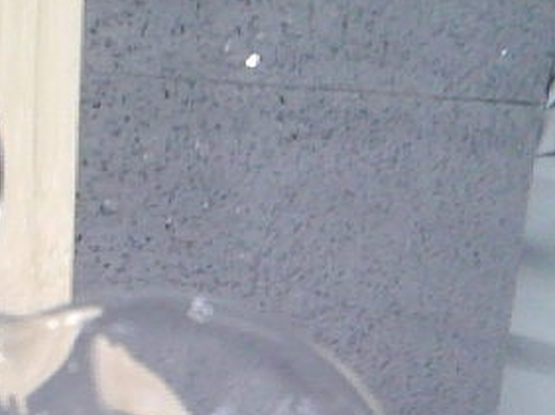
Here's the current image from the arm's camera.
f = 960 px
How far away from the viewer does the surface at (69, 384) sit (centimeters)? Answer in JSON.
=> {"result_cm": 10.8}
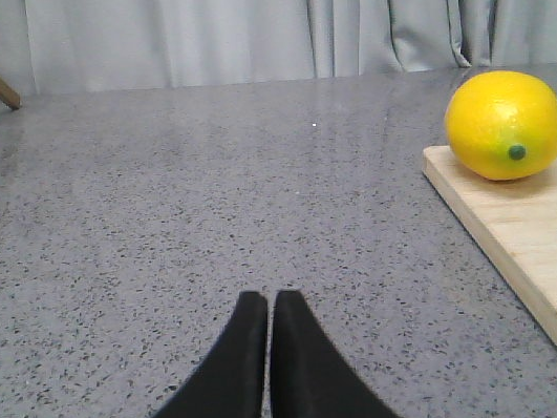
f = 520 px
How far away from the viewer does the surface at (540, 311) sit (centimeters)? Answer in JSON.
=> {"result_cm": 23.1}
